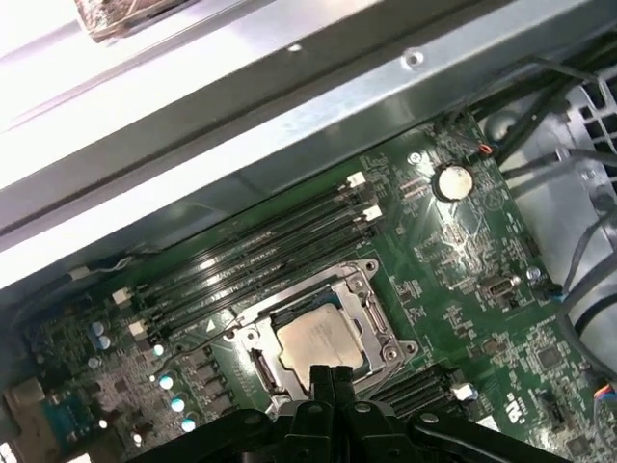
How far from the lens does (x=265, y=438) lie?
10.4 cm

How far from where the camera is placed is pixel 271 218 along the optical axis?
228mm

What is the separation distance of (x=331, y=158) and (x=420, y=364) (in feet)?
0.442

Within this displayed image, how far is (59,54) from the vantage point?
0.249m

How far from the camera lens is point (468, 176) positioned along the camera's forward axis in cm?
22.4

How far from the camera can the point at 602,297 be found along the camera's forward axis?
0.240m

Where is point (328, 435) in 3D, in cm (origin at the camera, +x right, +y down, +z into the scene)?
(0.6, 5.0, 9.5)

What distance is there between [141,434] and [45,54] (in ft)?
0.822

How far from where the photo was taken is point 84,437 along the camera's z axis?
0.225 m

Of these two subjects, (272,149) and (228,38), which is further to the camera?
(228,38)

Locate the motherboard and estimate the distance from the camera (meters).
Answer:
[453, 260], 0.231 meters

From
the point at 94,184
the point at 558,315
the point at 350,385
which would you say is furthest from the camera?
the point at 558,315

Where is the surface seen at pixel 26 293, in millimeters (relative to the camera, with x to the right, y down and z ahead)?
(-123, 26, 167)

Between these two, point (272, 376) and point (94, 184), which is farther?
point (272, 376)

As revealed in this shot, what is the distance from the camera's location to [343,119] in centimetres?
8.2

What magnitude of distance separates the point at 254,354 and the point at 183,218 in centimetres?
9.2

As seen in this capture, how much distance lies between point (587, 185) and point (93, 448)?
335 millimetres

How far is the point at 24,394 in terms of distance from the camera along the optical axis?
8.10 inches
